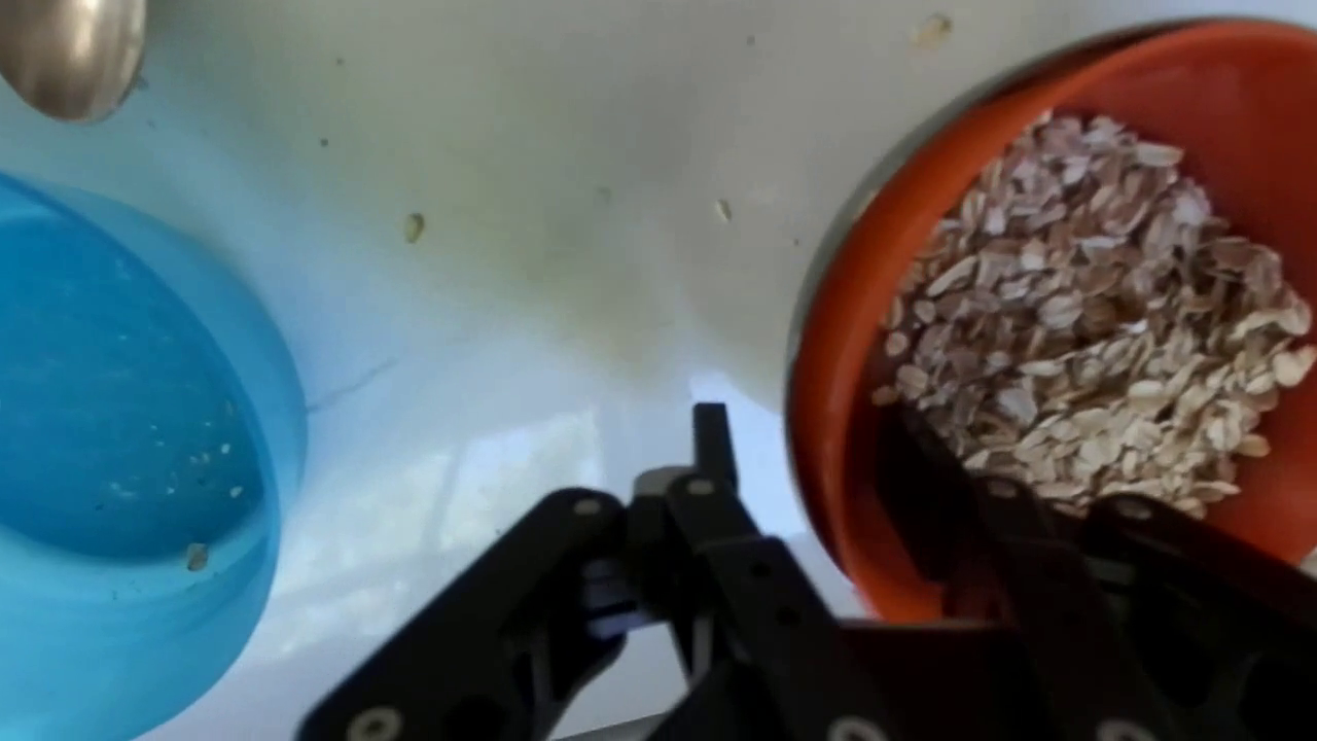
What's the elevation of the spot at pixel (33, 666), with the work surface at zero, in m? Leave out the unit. 0.028
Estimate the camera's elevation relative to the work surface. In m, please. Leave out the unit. 0.178
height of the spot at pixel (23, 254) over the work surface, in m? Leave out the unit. 0.000
